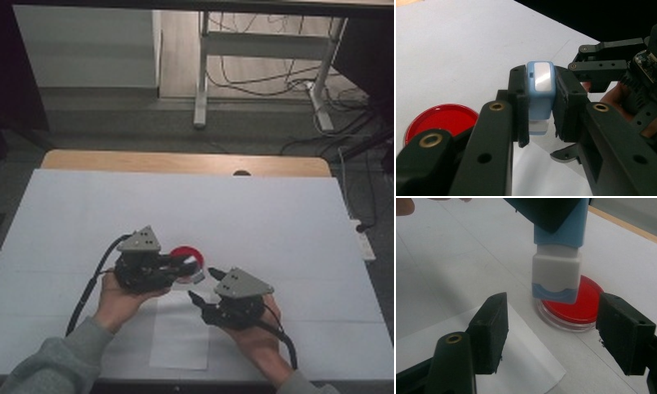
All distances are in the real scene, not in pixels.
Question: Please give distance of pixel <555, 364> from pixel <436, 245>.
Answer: 22.8 centimeters

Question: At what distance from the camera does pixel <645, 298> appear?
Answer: 22.1 centimeters

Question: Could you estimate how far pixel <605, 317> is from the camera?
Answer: 9.0 centimeters

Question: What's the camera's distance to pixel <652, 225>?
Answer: 137.5 centimeters

